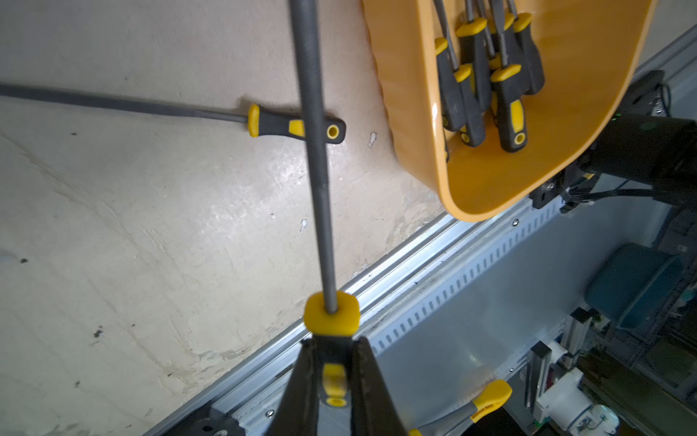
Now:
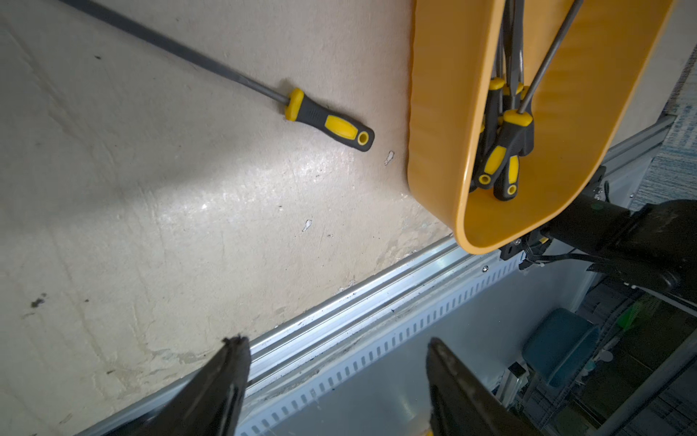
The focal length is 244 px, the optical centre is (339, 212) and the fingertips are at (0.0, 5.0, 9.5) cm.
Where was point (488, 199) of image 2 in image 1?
[496, 153]
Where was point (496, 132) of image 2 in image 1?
[490, 79]
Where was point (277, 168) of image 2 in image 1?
[258, 181]
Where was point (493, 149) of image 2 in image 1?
[490, 99]
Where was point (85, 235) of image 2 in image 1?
[115, 276]
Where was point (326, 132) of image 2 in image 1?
[293, 136]
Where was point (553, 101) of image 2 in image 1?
[558, 21]
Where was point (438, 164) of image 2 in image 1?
[414, 139]
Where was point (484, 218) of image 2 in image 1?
[487, 179]
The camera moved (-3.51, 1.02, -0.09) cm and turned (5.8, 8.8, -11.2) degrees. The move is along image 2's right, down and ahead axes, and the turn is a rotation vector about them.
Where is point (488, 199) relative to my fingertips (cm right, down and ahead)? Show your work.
Same point in image 1: (496, 153)
Lens distortion: small
With the camera's turn undone = (496, 153) rotated by (-5.8, -8.8, 11.2) degrees = (451, 207)
Disparity in x = 451 - 488 = -37 px
Pixels from centre = 451 - 339 = 112 px
Depth = (focal length × move right - pixels from centre × move ahead) / disparity = (244 × (-3.51) - 112 × (-0.09)) / (-37) = (-856.44 - (-10.08)) / (-37) = -846.36 / (-37) = 22.9 cm
Right of the camera = (x - centre x) × depth / focal length = (488 - 339) × 22.9 / 244 = 14.0 cm
Down from the camera = (y - centre y) × depth / focal length = (199 - 212) × 22.9 / 244 = -1.2 cm
From the fingertips = (right, down, depth) - fingertips = (14.0, -1.2, 22.9) - (0.0, 5.0, 9.5) = (14.0, -6.2, 13.4) cm
Between the fingers? no
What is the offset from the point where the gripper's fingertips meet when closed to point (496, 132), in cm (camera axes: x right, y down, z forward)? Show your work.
Same point in image 1: (490, 79)
Lens distortion: small
With the camera's turn undone = (490, 79) rotated by (-5.8, -8.8, 11.2) degrees = (455, 143)
Disparity in x = 455 - 496 = -41 px
Pixels from centre = 455 - 339 = 116 px
Depth = (focal length × move right - pixels from centre × move ahead) / disparity = (244 × (-3.51) - 116 × (-0.09)) / (-41) = (-856.44 - (-10.44)) / (-41) = -846 / (-41) = 20.6 cm
Right of the camera ≈ 13.3 cm
Down from the camera ≈ -6.4 cm
From the fingertips = (right, down, depth) - fingertips = (13.3, -6.4, 20.6) - (0.0, 5.0, 9.5) = (13.3, -11.4, 11.1) cm
Between the fingers? no
